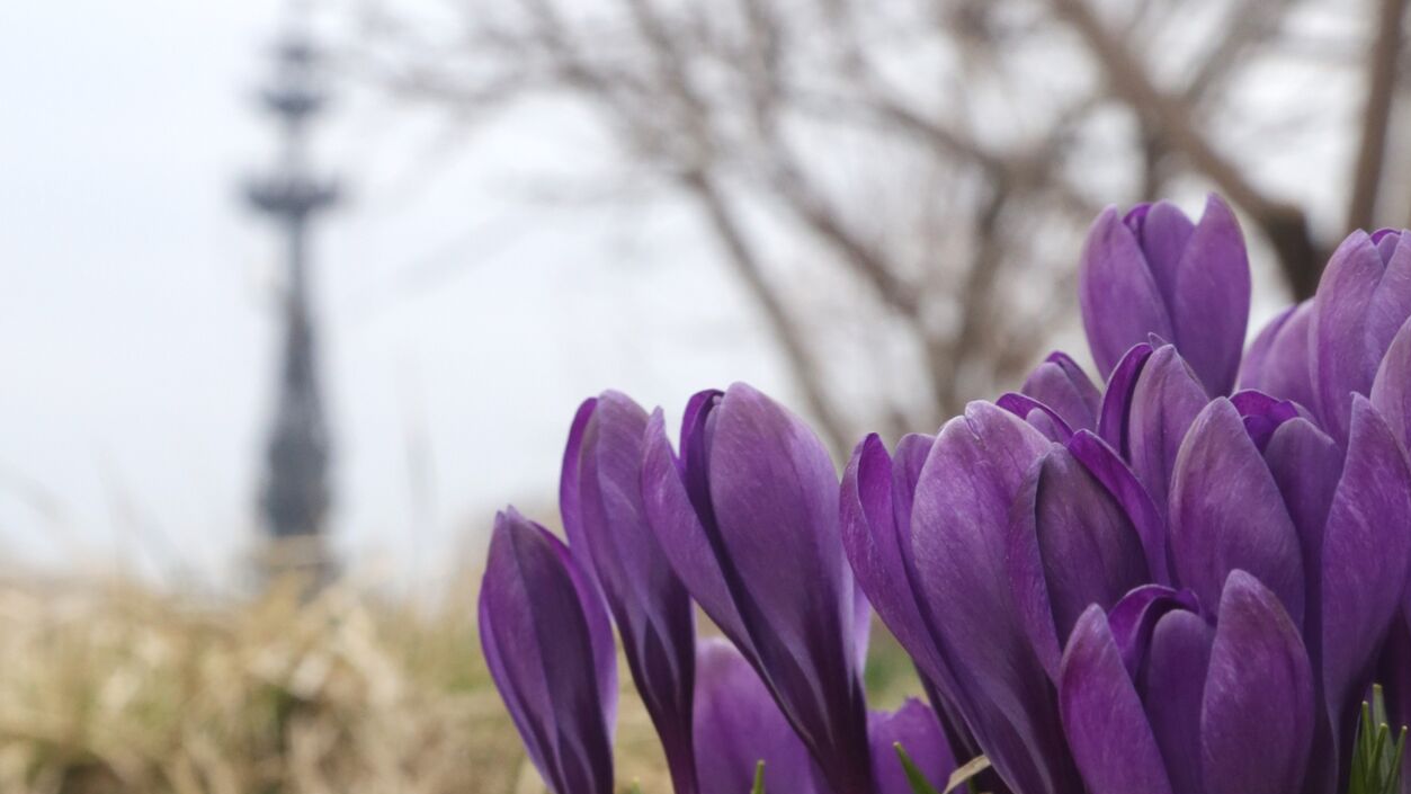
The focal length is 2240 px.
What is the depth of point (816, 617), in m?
0.254
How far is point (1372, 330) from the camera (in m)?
0.261
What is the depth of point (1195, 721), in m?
0.225
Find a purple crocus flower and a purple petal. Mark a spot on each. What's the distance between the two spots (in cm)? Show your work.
Purple crocus flower: pixel (643, 614), depth ≈ 27.2 cm
Purple petal: pixel (792, 570), depth ≈ 25.1 cm
Offset across the image ≈ 1.9 cm
Depth offset = 27.2 - 25.1 = 2.1 cm
Distance = sqrt(offset across the image^2 + depth offset^2) = sqrt(1.9^2 + 2.1^2) = 2.8 cm
